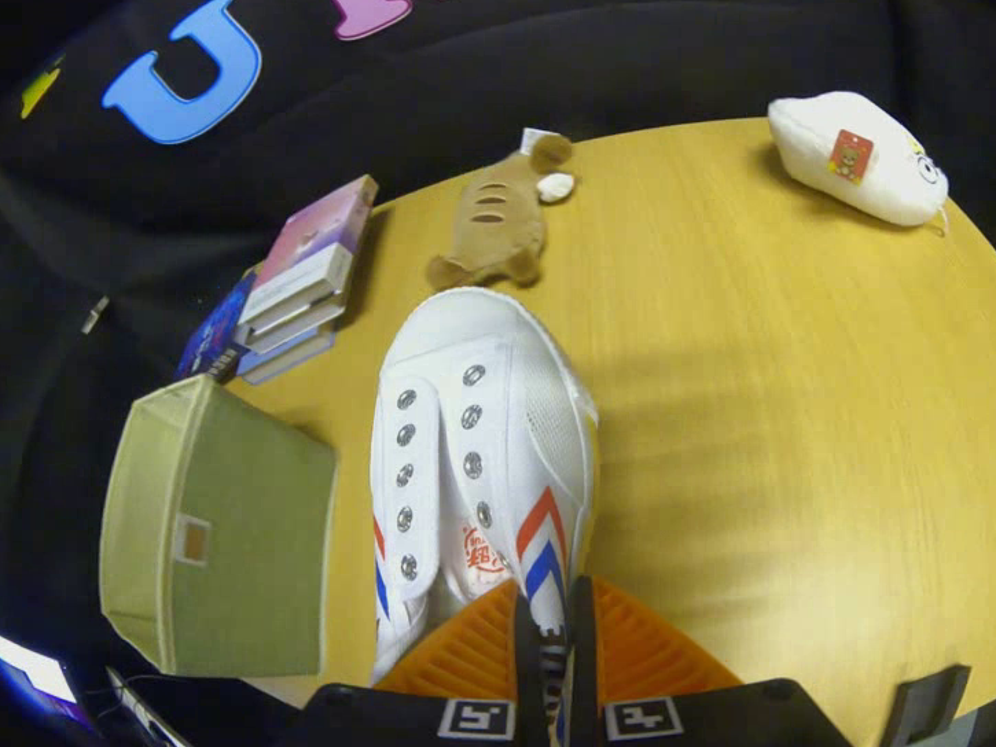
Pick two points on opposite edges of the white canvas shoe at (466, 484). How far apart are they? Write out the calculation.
Real span ~ 7.8 cm
Endpoints: (371, 484), (594, 484)
Span in the image = 594 - 371 = 223 px
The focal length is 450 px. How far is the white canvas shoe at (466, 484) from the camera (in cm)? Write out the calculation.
Depth = focal length * real span / span in the image = 450 * 7.8 / 223 = 15.7 cm
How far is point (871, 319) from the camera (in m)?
0.297
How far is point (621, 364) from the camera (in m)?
0.355
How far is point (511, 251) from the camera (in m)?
0.404
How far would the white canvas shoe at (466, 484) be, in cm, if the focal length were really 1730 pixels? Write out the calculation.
Depth = focal length * real span / span in the image = 1730 * 7.8 / 223 = 60.5 cm
